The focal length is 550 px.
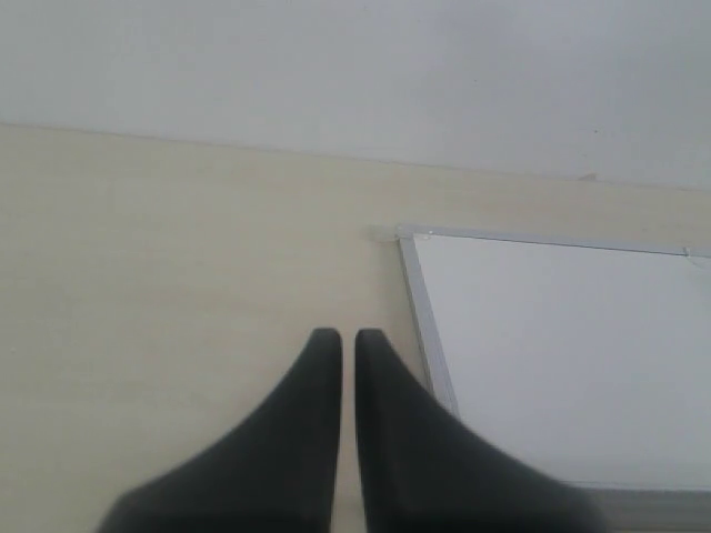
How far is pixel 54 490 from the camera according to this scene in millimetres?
285

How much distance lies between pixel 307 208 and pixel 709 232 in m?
0.460

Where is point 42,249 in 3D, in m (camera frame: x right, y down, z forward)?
(-0.257, 0.006, 0.457)

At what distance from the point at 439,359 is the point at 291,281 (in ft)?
0.458

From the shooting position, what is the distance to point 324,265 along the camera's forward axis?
48.5 cm

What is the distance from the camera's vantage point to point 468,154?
2.280ft

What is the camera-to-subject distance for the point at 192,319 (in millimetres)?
406

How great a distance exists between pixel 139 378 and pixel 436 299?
0.780ft

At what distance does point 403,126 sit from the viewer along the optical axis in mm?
670

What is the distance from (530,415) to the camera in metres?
0.365

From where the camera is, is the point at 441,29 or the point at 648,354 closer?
the point at 648,354

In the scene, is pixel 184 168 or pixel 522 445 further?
pixel 184 168

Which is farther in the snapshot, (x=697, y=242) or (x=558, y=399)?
(x=697, y=242)

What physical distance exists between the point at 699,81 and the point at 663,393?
0.421 m

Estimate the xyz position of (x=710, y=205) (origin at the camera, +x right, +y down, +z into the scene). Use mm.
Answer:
(450, -45, 696)

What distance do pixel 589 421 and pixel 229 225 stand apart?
0.345 meters

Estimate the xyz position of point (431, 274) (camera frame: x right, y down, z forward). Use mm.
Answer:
(70, 30, 493)

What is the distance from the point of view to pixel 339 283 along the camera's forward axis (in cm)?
46.5

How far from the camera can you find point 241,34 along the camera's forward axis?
600 millimetres

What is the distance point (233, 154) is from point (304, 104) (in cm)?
10.5

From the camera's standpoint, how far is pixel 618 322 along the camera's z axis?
0.465 m
